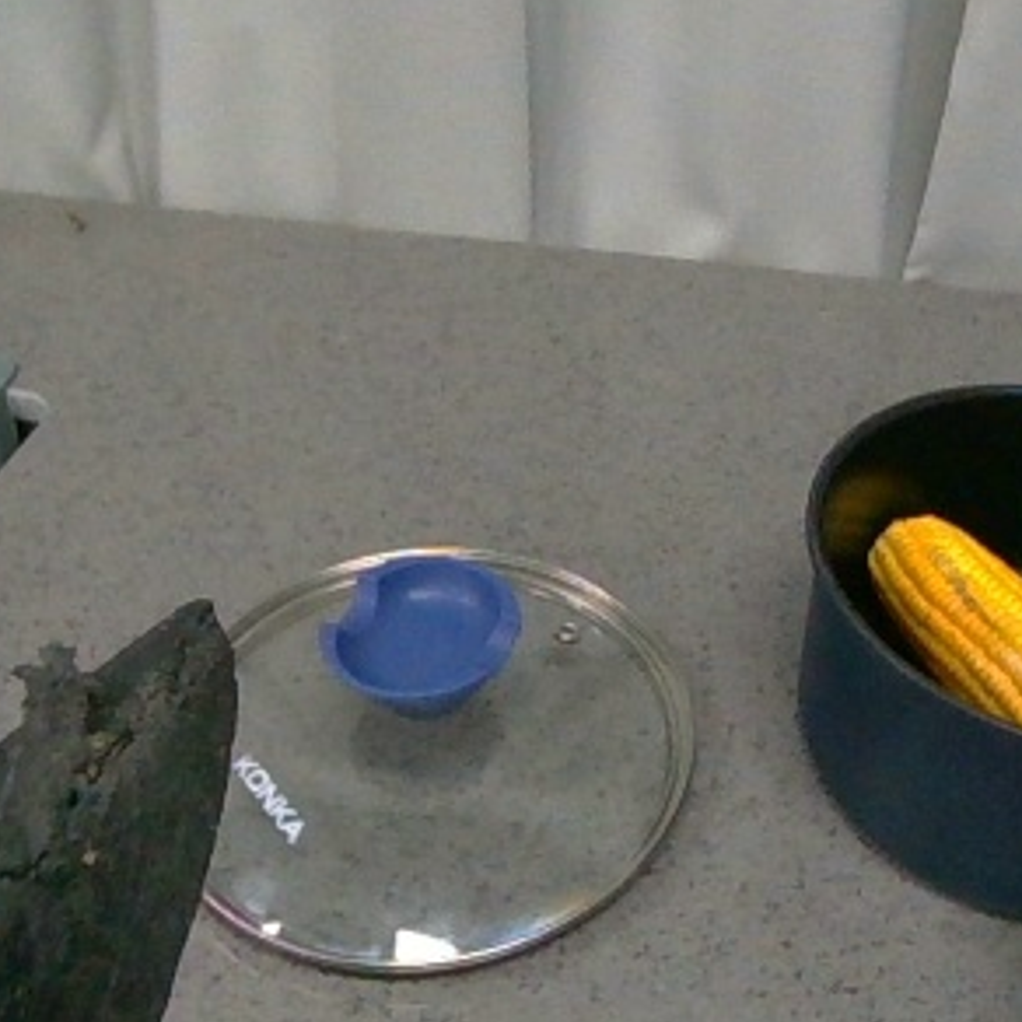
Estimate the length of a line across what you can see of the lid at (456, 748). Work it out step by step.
Real size ≈ 12.3 cm
Opposite edges: (432, 970), (479, 552)
Size in the image = √((479 - 432)² + (970 - 552)²) = 421 px
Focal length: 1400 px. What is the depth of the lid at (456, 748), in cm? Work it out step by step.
Depth = focal length · real size / size in the image = 1400 · 12.3 / 421 = 40.9 cm
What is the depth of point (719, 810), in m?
0.436
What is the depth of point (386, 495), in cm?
55.8
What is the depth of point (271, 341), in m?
0.648
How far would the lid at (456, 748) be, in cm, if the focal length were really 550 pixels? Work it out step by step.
Depth = focal length · real size / size in the image = 550 · 12.3 / 421 = 16.1 cm
